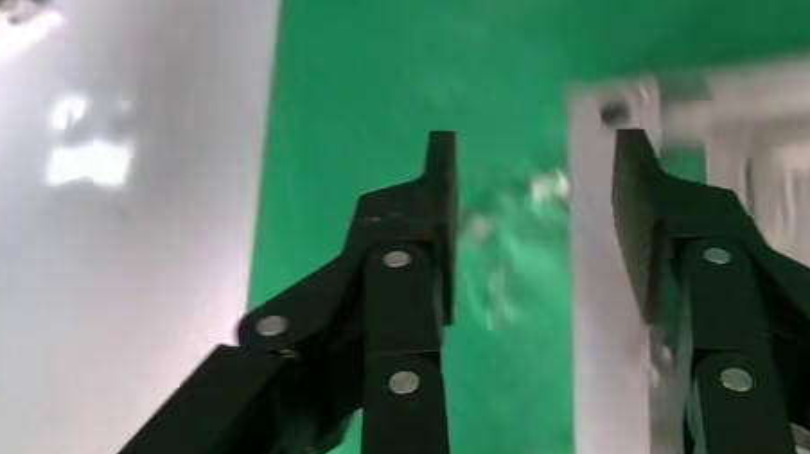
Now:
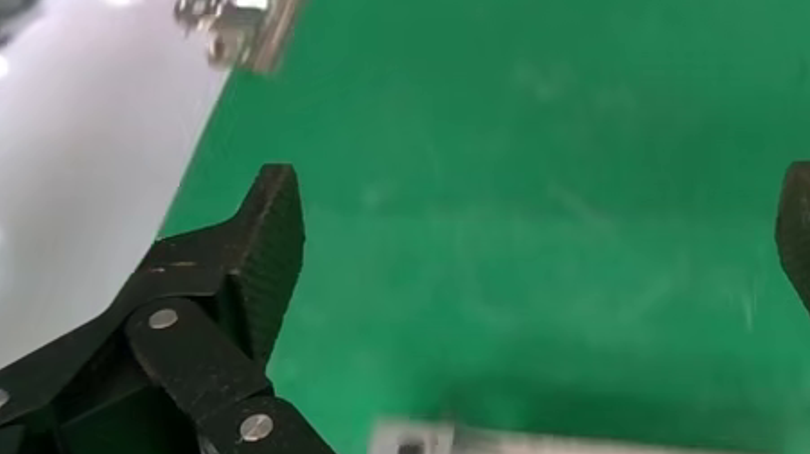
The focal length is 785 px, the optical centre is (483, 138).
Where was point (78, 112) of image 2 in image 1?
out of view
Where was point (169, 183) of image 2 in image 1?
out of view
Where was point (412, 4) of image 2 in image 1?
out of view
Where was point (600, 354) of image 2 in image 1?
out of view
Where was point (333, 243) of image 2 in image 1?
out of view
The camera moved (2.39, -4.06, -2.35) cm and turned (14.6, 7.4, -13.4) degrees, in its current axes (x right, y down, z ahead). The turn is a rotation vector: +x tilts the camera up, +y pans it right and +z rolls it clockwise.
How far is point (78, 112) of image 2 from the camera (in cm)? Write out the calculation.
Match in image 1: out of view, so can't triangulate
Depth: about 53.5 cm
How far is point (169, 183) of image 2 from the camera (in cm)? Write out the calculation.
Match in image 1: out of view, so can't triangulate
Depth: about 47.9 cm
